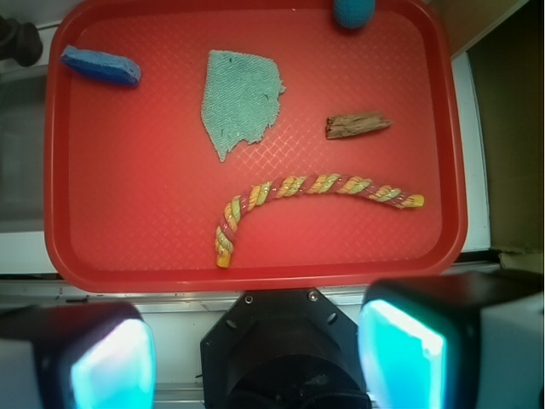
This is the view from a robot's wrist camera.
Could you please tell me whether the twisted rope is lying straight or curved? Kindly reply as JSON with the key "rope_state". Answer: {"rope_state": "curved"}
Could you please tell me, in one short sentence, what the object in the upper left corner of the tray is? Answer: It is a blue, oblong object that looks like a piece of sponge.
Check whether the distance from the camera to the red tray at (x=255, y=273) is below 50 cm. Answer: Yes.
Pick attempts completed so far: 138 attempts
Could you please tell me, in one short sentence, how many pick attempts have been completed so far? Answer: So far, 138 pick attempts have been completed.
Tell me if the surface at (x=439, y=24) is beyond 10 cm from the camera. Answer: Yes.
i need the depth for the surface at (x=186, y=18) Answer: 27.5 cm.
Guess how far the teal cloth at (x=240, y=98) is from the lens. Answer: 26.9 cm.
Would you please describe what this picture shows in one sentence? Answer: A red tray seen from above holds several small items, including a colourful rope, a piece of fabric and a brown woody piece, with parts of a gripper visible along the bottom edge.
